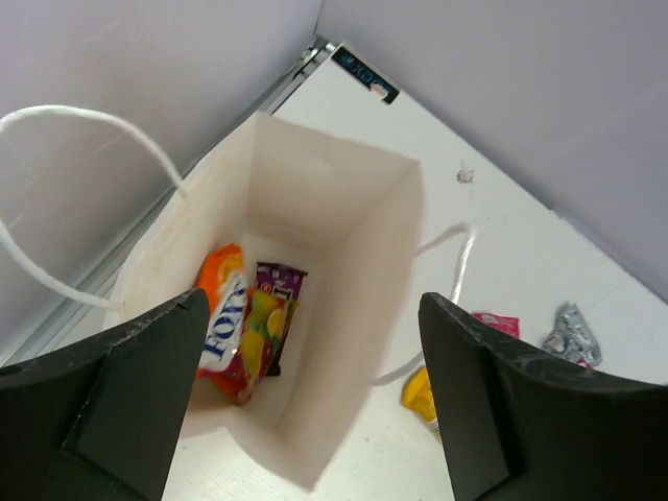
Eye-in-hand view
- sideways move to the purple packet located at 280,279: 51 millimetres to the left
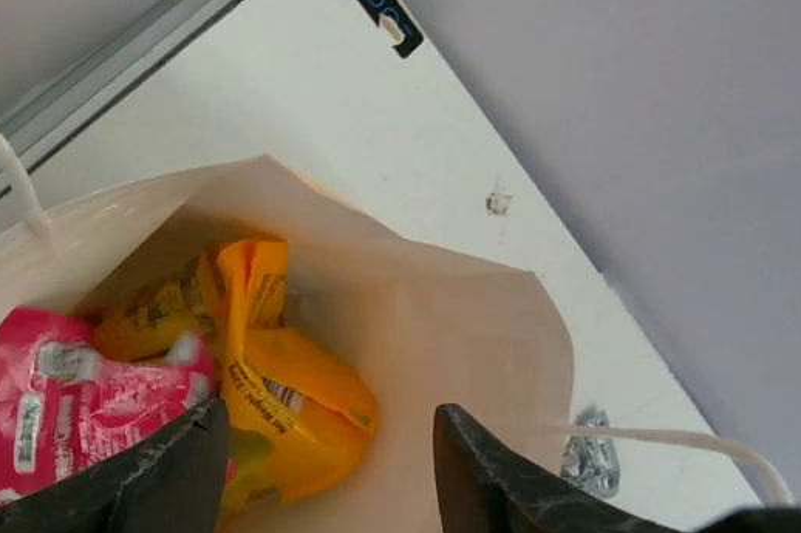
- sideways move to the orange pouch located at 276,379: 31 millimetres to the left
